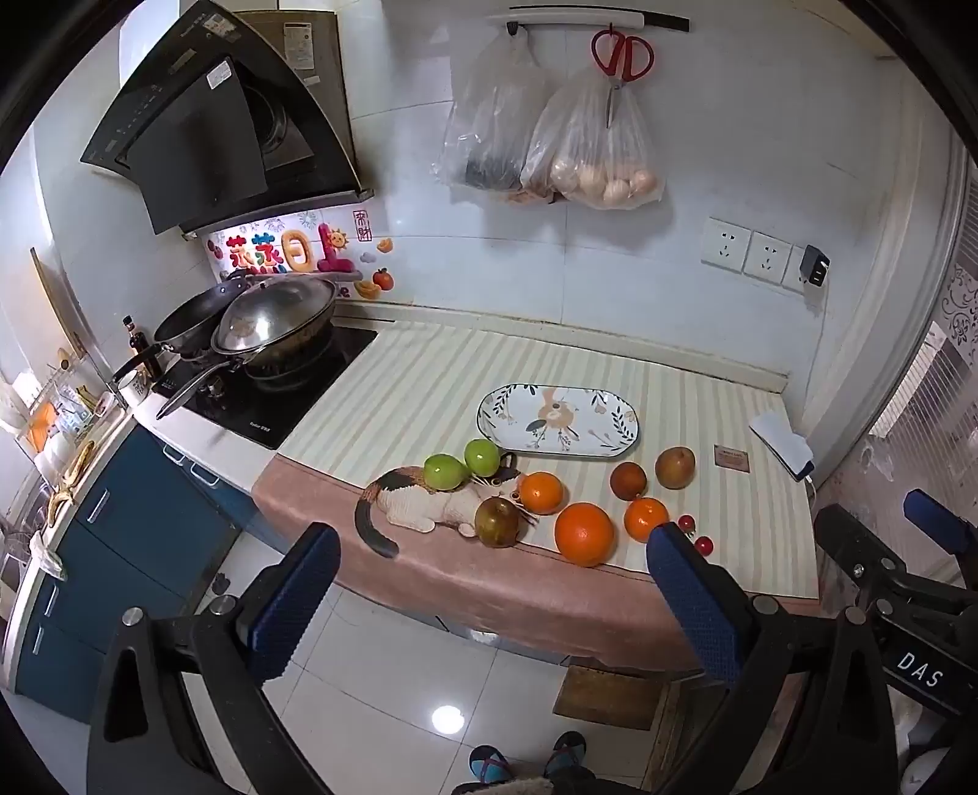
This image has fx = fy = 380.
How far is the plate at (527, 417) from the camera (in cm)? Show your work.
Actual size ≈ 28.3 cm
Opposite edges: (477, 414), (638, 426)
Apparent size = √((638 - 477)² + (426 - 414)²) = 161 px
Distance = focal length × actual size / apparent size = 380 × 28.3 / 161 = 66.8 cm
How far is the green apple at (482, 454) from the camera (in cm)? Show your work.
Actual size ≈ 5.8 cm
Opposite edges: (482, 438), (482, 476)
Apparent size = 476 - 438 = 38 px
Distance = focal length × actual size / apparent size = 380 × 5.8 / 38 = 58.0 cm
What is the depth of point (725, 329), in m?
0.664
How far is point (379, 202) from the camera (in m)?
0.718
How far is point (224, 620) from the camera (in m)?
0.062
